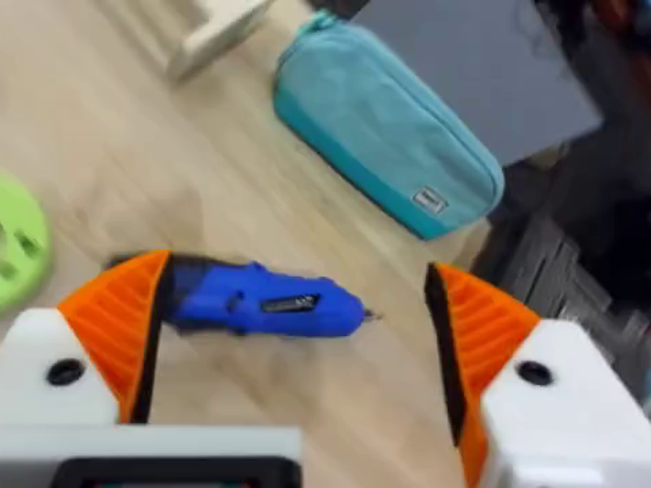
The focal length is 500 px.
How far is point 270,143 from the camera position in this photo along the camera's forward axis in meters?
0.43

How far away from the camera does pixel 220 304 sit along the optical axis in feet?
1.12

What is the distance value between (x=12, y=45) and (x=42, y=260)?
158mm

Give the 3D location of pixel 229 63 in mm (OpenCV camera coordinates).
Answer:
(-84, -158, 426)

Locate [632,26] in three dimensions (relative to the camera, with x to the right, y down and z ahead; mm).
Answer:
(627, -447, 1056)

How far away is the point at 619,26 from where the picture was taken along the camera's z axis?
1071 mm

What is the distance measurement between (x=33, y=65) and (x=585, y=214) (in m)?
1.82

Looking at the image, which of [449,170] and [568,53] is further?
[568,53]

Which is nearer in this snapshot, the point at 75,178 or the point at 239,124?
the point at 75,178

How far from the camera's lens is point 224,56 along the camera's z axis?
42.3cm

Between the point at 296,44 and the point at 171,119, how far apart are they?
0.12 meters

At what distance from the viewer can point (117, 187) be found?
35.6 cm

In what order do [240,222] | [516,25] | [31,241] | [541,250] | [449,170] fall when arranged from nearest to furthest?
[31,241]
[240,222]
[449,170]
[541,250]
[516,25]

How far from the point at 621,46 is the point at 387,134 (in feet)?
3.08

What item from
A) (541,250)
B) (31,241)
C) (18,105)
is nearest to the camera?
(31,241)

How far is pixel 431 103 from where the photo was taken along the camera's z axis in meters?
0.41

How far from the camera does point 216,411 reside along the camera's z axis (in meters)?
0.36

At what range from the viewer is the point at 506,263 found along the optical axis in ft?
1.59

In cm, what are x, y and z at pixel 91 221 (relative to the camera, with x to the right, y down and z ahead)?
(-16.7, -1.6, 34.3)

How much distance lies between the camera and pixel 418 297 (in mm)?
489

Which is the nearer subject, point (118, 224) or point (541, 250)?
point (118, 224)

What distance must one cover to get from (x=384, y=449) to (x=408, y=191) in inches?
8.99

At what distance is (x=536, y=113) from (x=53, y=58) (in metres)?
1.11
